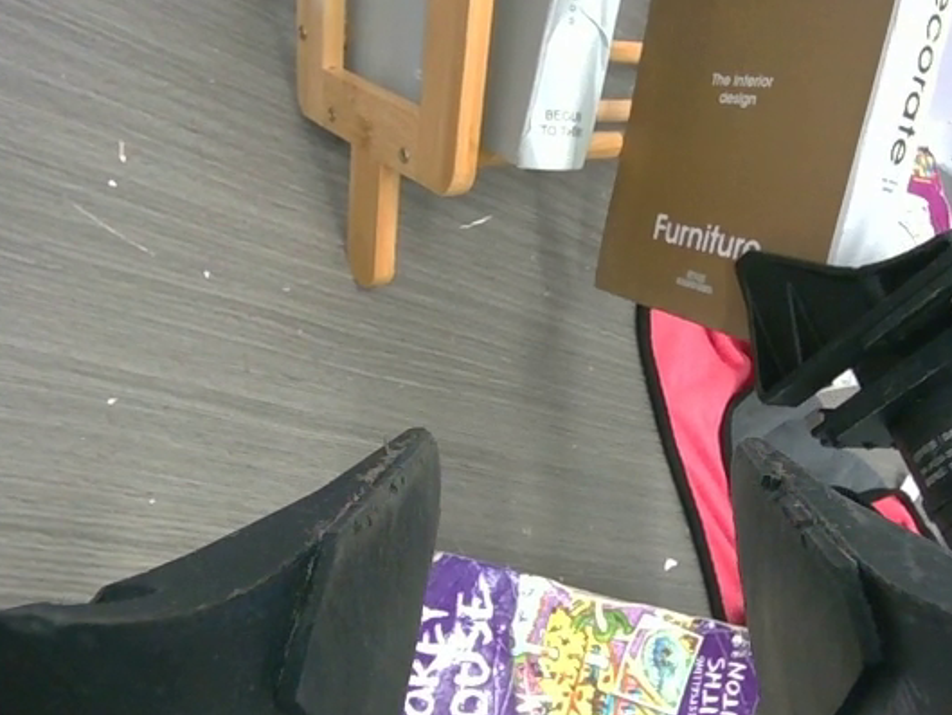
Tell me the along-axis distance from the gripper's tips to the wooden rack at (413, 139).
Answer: around 211 mm
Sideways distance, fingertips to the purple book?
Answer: left 3 mm
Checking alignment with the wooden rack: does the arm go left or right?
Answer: left
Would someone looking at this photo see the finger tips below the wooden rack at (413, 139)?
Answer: yes
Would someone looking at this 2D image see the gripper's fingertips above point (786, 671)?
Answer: yes
